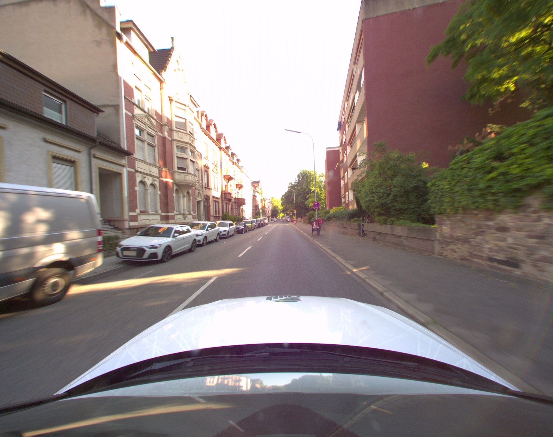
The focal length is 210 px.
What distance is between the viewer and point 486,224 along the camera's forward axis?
4.98 meters

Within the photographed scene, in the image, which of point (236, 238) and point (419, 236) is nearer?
point (419, 236)

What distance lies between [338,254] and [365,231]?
5.30 meters

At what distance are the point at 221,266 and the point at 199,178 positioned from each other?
21419 millimetres

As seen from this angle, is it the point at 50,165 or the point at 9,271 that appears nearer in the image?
the point at 9,271

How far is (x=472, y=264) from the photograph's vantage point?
17.4 feet

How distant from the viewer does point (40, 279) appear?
3959mm

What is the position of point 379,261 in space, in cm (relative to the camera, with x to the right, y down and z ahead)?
(309, 137, 646)

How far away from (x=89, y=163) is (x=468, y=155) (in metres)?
16.0

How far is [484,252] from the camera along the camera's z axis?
505 cm

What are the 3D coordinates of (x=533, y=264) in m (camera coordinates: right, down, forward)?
(4.93, 0.91, 4.04)

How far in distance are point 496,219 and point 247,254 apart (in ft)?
25.6

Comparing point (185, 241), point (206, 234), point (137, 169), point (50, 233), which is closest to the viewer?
point (50, 233)

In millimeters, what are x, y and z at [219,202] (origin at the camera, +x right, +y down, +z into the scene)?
(-9622, -2316, 32622)

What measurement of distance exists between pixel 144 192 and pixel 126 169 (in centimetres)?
234

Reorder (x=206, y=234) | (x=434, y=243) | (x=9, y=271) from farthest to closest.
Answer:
(x=206, y=234)
(x=434, y=243)
(x=9, y=271)

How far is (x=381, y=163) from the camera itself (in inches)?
408

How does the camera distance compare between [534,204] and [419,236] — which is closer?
[534,204]

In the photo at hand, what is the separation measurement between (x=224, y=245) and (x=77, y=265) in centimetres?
835

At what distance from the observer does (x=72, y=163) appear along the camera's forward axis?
1017 centimetres

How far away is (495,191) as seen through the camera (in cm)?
458

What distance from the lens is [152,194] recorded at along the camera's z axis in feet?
54.1

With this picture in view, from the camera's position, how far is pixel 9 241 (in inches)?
138
